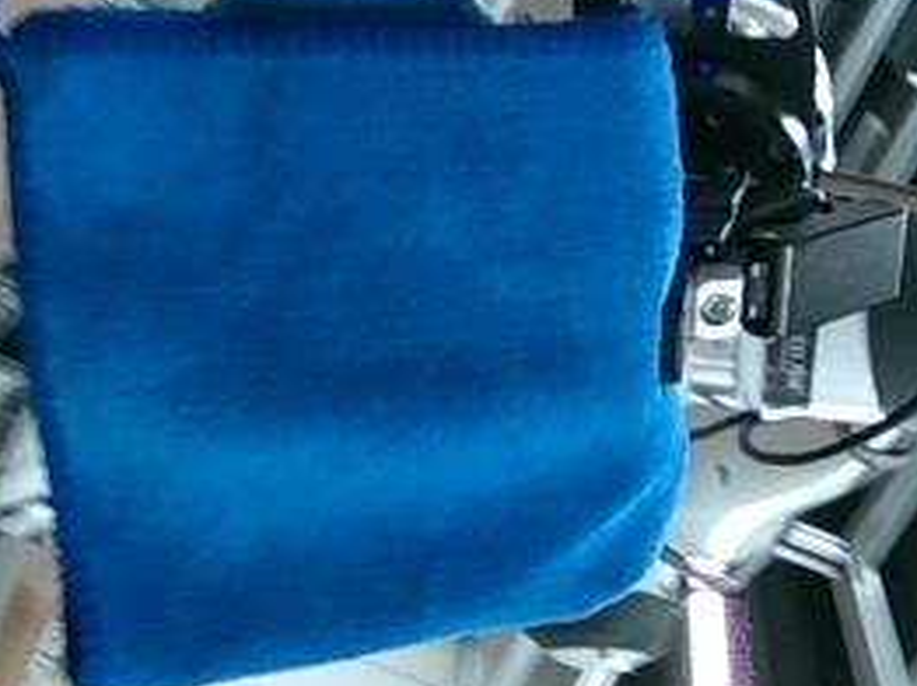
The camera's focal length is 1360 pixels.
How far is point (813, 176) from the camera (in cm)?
33.9
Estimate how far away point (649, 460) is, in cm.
27.5
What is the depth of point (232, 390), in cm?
23.6
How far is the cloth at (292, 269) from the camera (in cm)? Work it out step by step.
Real size ≈ 11.9 cm
Edges: (22, 317), (681, 202)
Size in the image = √((681 − 22)² + (317 − 202)²) = 669 px
Distance from the camera = focal length × real size ÷ size in the image = 1360 × 11.9 ÷ 669 = 24.2 cm
